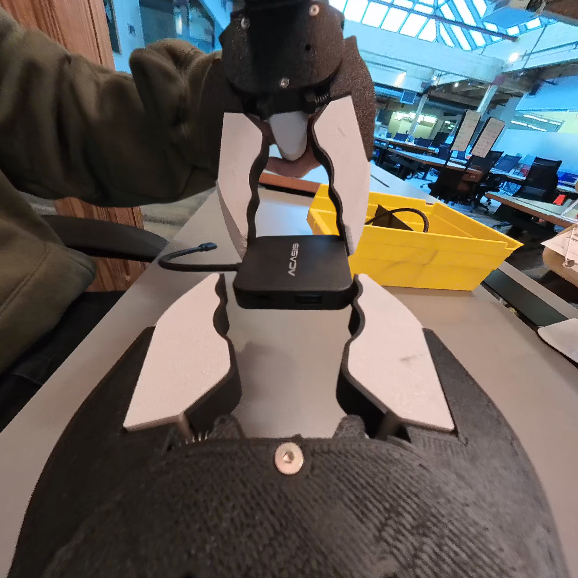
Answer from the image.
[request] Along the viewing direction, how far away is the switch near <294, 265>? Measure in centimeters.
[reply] 13.2
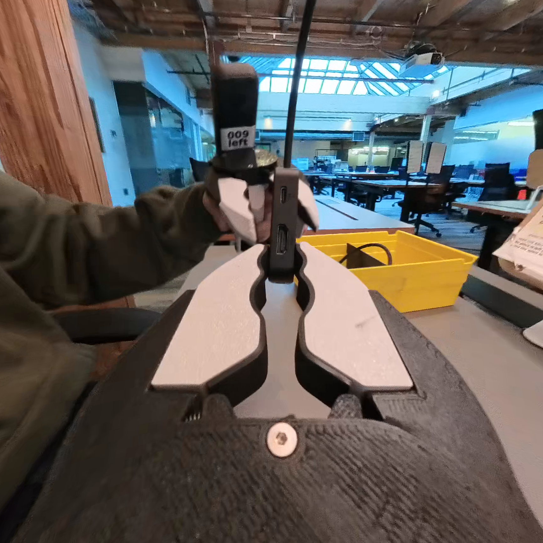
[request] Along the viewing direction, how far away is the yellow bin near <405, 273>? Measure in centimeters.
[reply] 40.9
